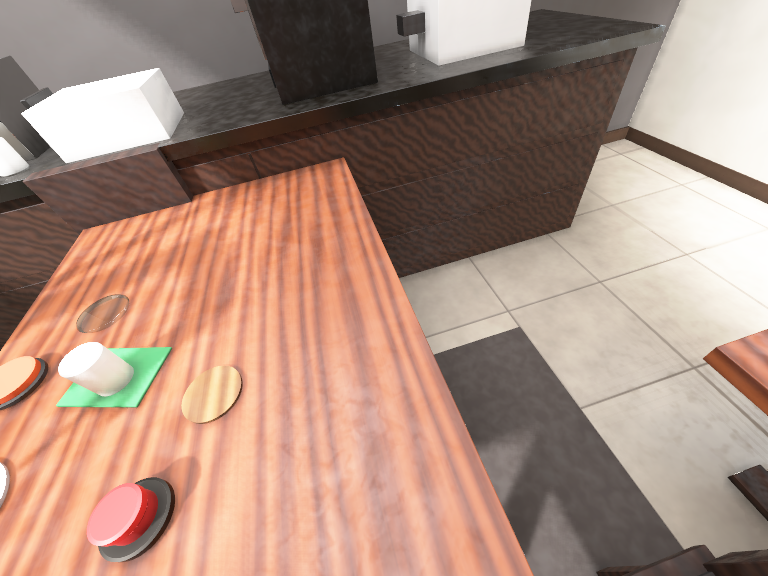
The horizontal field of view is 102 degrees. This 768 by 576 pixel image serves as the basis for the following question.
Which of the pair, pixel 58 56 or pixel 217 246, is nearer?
pixel 217 246

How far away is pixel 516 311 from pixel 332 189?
1034 mm

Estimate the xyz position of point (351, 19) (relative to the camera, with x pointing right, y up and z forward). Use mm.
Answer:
(-105, 869, 1010)

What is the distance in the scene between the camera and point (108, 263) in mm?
928

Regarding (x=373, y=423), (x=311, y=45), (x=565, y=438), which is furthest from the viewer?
(x=565, y=438)

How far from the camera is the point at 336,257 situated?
80.9cm

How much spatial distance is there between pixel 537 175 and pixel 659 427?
1.142 metres

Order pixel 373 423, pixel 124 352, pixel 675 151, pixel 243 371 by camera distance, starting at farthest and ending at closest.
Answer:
pixel 675 151, pixel 124 352, pixel 243 371, pixel 373 423

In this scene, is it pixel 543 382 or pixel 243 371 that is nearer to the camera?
pixel 243 371

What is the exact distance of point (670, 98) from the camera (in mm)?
2090

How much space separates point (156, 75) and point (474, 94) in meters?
1.126

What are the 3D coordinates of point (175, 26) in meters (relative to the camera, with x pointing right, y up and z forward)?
(-0.928, 1.163, 1.390)

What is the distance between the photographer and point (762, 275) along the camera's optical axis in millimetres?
1464

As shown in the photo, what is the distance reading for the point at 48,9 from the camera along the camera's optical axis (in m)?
1.260

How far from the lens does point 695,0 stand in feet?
5.987

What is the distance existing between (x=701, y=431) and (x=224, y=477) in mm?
1481

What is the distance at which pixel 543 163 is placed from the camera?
148.0 cm

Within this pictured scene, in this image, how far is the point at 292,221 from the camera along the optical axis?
0.950 m

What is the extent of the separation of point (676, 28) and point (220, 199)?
286.4cm

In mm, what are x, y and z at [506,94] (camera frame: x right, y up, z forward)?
(474, 748, 1207)

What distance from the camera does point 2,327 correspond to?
1.308 metres

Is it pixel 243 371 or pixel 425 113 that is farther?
pixel 425 113

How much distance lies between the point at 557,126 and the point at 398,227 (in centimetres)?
81.5
